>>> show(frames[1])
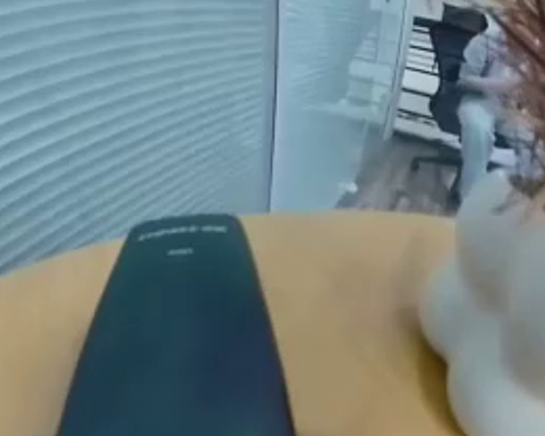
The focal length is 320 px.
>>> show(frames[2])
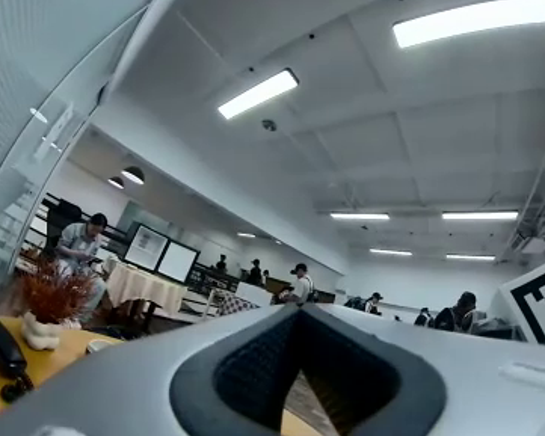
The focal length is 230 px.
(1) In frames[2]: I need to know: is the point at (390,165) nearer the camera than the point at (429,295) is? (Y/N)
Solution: Y.
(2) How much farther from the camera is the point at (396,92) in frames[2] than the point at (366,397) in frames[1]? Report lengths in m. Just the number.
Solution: 2.373
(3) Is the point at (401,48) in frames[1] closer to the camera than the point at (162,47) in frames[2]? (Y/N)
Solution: Y.
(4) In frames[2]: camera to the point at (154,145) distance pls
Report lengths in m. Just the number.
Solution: 3.315
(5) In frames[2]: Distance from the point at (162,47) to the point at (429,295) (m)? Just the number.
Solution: 8.422
